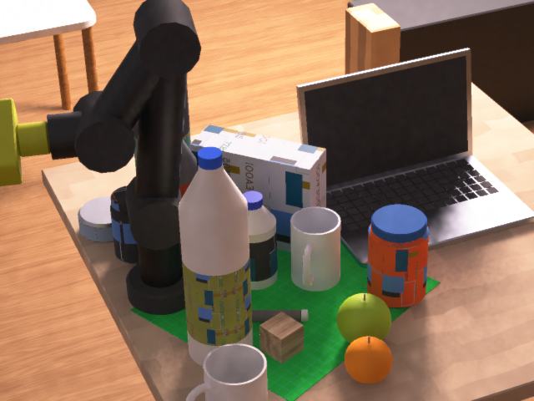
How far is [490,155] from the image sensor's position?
2161 mm

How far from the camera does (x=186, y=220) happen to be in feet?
5.266

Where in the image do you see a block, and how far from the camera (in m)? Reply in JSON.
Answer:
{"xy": [281, 337], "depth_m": 1.705}

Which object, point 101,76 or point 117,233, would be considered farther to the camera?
point 101,76

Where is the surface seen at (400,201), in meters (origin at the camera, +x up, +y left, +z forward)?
(-0.002, -0.210, 2.025)

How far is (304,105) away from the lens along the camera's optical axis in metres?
1.986

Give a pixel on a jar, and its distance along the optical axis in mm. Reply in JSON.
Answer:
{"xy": [398, 256], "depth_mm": 1762}

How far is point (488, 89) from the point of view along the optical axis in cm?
355.2

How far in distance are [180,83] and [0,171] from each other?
256 millimetres

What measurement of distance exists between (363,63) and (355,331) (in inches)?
58.50

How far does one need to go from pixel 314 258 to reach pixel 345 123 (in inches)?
11.40

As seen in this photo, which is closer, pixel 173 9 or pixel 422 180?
pixel 173 9

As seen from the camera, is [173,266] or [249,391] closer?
[249,391]

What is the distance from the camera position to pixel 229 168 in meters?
1.904

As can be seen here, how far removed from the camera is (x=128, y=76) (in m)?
1.635

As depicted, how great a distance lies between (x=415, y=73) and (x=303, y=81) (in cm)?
188.3

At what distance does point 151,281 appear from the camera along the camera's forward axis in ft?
5.947

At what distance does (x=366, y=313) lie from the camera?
1.711m

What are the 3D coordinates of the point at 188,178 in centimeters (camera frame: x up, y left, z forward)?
(3.2, 11.5, 187.7)
